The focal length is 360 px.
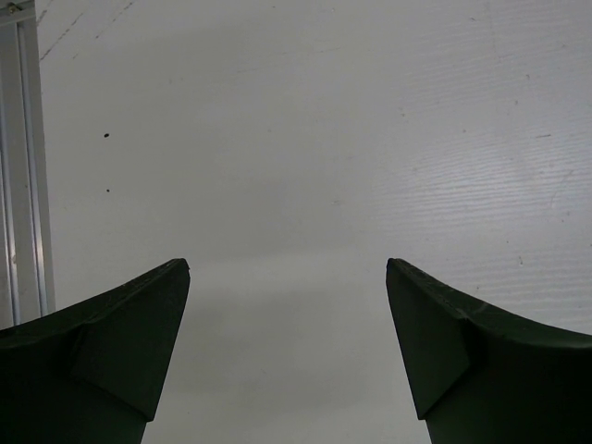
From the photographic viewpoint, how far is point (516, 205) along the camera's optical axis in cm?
25.0

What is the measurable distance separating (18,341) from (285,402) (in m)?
0.233

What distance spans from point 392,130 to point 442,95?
0.044m

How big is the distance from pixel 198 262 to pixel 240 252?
3.6 centimetres

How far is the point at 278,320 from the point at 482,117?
0.210 meters

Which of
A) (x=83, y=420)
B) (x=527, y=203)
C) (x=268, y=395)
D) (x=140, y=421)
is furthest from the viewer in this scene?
(x=268, y=395)

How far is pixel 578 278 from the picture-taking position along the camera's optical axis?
0.788ft

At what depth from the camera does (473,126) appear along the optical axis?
25.8 centimetres

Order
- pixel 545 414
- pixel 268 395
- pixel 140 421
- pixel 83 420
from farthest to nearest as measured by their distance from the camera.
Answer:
1. pixel 268 395
2. pixel 140 421
3. pixel 83 420
4. pixel 545 414

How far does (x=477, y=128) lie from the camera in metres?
0.258

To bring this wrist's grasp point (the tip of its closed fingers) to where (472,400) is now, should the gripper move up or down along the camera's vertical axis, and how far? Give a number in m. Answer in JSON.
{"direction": "down", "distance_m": 0.020}

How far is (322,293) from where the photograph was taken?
269 millimetres

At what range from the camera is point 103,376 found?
8.6cm

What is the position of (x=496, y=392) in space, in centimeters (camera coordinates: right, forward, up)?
(3.7, 6.6, -3.1)

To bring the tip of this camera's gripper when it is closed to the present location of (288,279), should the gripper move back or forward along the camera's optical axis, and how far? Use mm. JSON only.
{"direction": "forward", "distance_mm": 125}

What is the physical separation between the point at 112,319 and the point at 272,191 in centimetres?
20.0

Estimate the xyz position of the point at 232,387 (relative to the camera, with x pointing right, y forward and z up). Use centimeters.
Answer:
(-5.1, 27.6, -12.3)

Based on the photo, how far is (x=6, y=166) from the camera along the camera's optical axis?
1.130ft

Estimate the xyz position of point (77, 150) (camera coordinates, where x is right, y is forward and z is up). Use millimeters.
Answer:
(-193, 313, 67)

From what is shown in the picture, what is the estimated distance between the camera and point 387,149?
268mm

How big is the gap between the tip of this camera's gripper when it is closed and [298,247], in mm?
125

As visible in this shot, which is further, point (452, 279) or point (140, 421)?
point (452, 279)

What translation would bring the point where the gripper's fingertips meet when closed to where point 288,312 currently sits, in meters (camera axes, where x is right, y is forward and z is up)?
(-0.002, 0.123, -0.048)

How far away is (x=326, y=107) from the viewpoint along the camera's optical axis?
0.912 feet

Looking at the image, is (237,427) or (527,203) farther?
(237,427)

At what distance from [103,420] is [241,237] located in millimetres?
201
